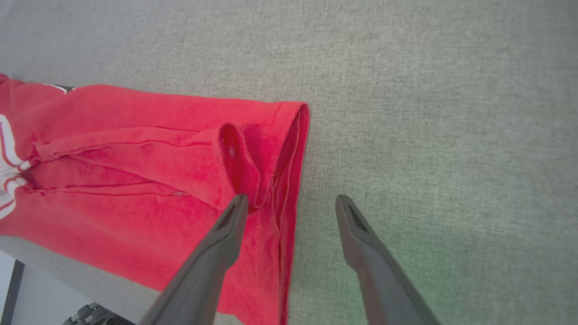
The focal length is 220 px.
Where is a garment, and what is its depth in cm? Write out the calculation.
Pixel: (135, 149)
Edge pixels: (137, 282), (155, 93)
Span in pixels = √((155 − 137)² + (282 − 93)²) = 190 px
Physical span ≈ 13.9 cm
Depth = focal length × physical span / span in pixels = 220 × 13.9 / 190 = 16.1 cm
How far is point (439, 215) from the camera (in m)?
0.111
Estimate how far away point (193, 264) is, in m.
0.068
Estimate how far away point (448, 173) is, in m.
0.113
